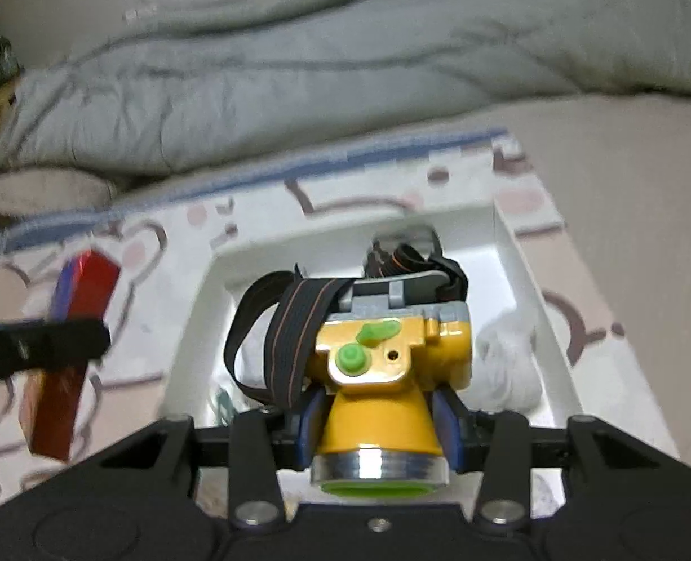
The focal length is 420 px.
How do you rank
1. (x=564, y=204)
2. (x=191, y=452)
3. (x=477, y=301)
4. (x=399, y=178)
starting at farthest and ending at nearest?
(x=399, y=178), (x=564, y=204), (x=477, y=301), (x=191, y=452)

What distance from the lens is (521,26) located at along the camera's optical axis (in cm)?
54.2

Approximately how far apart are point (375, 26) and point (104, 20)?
943mm

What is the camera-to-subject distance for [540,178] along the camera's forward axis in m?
0.437

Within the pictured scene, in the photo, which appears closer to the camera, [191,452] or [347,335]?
[191,452]

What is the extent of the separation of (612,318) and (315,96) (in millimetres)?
532

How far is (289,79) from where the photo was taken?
2.057 ft

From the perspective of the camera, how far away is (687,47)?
47.3 cm

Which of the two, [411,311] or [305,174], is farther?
[305,174]

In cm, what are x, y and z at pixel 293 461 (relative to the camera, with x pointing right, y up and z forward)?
(-1.3, -4.3, 9.4)

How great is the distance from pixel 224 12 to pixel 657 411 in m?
1.012

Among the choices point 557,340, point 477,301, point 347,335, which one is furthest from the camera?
point 477,301

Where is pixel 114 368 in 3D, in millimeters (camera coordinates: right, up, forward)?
(-239, -87, 378)

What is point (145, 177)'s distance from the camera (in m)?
0.757

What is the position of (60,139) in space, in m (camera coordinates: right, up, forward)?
(-0.532, 0.258, 0.614)

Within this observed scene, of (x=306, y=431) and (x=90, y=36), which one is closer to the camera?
(x=306, y=431)

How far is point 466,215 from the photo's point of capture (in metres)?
0.352

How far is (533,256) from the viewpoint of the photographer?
33.4 cm

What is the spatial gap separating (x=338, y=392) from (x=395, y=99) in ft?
1.867

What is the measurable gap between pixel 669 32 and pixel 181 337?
0.875 meters

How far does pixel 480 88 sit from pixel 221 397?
57.7 cm

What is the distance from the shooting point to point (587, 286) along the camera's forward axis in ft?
0.960

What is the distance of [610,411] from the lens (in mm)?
217
